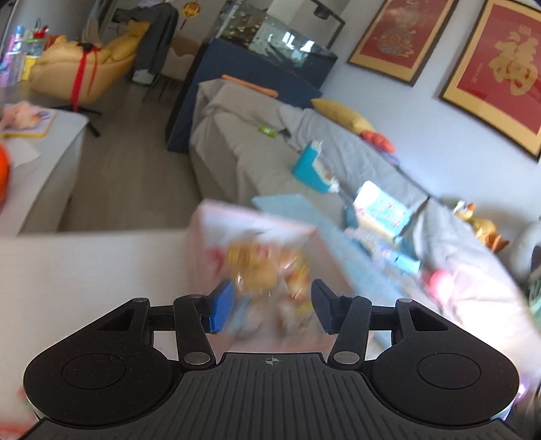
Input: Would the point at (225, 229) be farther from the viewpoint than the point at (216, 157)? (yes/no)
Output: No
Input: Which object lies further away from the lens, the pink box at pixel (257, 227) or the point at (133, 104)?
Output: point at (133, 104)
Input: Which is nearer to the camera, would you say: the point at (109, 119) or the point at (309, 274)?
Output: point at (309, 274)
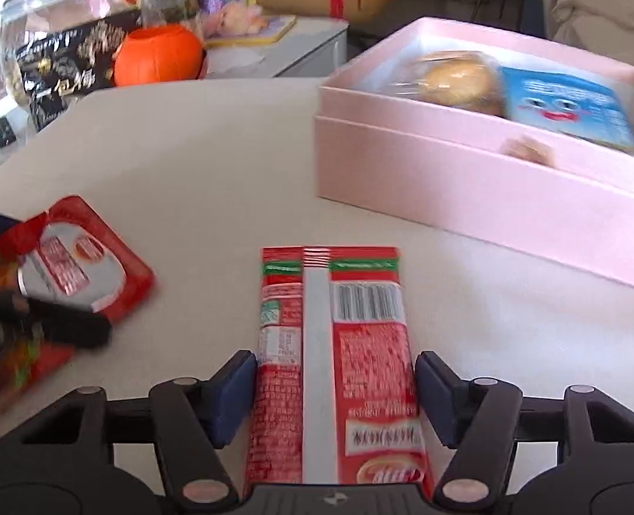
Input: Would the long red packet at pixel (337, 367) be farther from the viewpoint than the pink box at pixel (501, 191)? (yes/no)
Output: No
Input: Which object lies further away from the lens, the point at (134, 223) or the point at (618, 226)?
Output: point at (134, 223)
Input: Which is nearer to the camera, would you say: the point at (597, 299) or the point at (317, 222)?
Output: point at (597, 299)
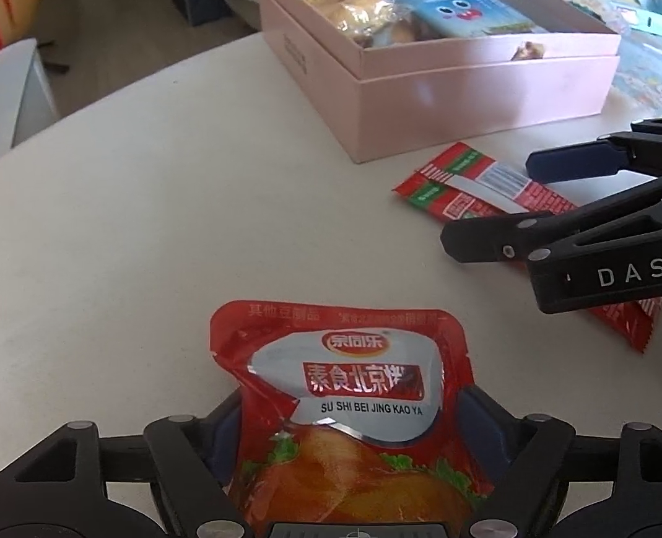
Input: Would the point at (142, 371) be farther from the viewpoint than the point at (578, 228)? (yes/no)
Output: Yes
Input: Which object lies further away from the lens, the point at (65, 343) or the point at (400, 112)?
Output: point at (400, 112)
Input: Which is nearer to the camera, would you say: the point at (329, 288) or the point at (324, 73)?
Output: point at (329, 288)
